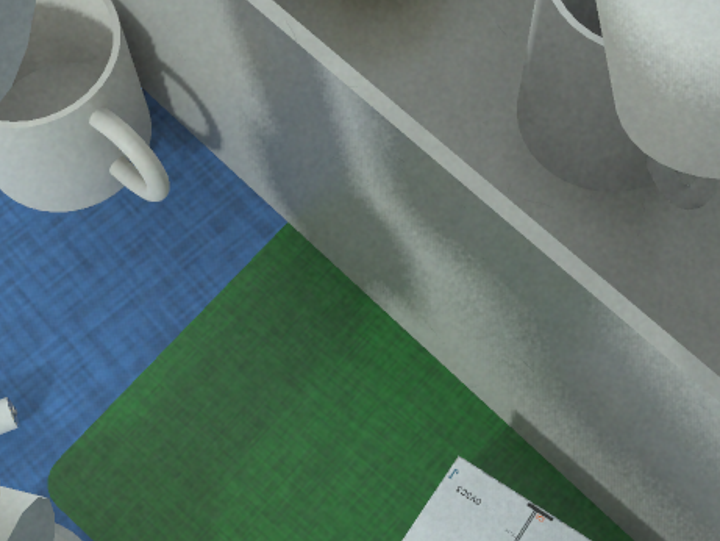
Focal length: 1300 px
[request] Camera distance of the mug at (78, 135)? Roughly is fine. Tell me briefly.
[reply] Approximately 553 mm.
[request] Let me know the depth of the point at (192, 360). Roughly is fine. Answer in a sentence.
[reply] It's roughly 574 mm from the lens.
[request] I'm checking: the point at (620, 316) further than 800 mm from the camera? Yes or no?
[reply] No.
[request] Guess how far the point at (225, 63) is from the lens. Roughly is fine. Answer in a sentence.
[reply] Its depth is about 510 mm.
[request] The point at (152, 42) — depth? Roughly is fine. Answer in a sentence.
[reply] The depth is 566 mm.
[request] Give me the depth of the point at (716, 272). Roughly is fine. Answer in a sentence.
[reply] That's 583 mm.
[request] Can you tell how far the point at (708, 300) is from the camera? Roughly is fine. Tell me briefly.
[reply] Depth: 578 mm.
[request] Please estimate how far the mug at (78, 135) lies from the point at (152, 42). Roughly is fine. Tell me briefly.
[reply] Best guess: 53 mm.
